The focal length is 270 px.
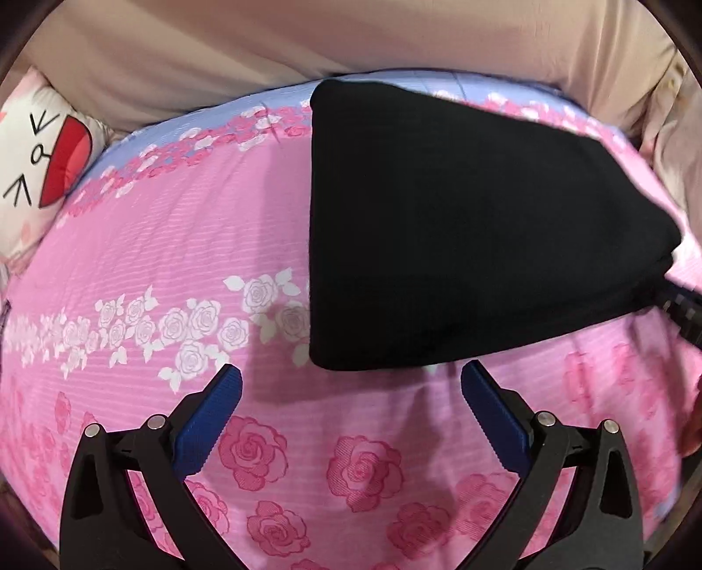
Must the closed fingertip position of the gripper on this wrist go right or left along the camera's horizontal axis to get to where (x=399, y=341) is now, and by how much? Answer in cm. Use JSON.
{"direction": "right", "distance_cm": 2.4}

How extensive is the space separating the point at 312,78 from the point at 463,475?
1.668 feet

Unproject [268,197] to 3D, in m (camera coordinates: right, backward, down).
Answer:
(-0.064, -0.199, -0.070)

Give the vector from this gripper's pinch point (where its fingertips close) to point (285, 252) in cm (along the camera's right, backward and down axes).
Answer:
(-4.1, -3.8, -5.6)

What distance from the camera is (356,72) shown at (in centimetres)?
34.1

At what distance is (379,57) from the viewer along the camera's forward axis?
30.1cm

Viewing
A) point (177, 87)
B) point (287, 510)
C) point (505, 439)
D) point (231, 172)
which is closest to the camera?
point (505, 439)

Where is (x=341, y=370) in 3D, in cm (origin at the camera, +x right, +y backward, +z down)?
(-0.4, -12.8, 4.1)

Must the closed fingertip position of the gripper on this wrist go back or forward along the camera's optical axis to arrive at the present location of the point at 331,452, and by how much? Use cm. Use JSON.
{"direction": "back", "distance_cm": 2.4}

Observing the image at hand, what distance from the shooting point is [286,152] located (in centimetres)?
23.6

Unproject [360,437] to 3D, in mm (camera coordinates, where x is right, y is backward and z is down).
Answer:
(5, -110, 70)

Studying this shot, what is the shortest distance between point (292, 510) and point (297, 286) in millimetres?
121

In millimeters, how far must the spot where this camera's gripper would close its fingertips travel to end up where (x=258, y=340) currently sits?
50

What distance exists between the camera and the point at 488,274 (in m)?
0.134

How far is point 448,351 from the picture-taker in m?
0.124

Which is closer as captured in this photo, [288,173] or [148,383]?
[148,383]

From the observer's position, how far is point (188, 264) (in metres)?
0.170

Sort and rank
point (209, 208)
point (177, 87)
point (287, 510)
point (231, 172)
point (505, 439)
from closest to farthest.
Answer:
point (505, 439), point (287, 510), point (209, 208), point (231, 172), point (177, 87)

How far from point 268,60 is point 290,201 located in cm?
30.6

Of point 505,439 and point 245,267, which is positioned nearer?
point 505,439

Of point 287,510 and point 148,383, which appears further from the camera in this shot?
point 148,383

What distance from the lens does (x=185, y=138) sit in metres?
0.299

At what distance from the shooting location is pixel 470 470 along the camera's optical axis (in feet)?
0.316

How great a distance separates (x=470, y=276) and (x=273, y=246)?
123mm

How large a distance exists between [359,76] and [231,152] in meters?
0.257

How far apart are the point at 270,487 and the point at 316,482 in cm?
2.3

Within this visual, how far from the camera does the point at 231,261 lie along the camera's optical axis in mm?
167
